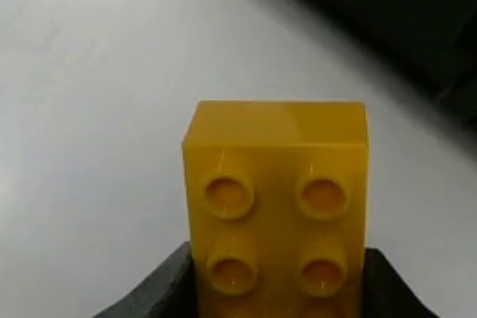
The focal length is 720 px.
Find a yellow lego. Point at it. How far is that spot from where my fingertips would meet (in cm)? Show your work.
Where the fingertips would meet: pixel (281, 261), depth ≈ 14.9 cm
Yellow lego: pixel (273, 170), depth ≈ 12.3 cm
Forward = object depth - fingertip depth = 12.3 - 14.9 = -2.6 cm
Right of the fingertips ≈ 0.0 cm
Down from the fingertips ≈ -1.9 cm
Total distance = sqrt(forward^2 + right^2 + down^2) = sqrt((-2.6)^2 + 0.0^2 + (-1.9)^2) = 3.2 cm
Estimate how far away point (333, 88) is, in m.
0.293
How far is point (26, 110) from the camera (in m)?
0.266
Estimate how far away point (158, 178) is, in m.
0.282
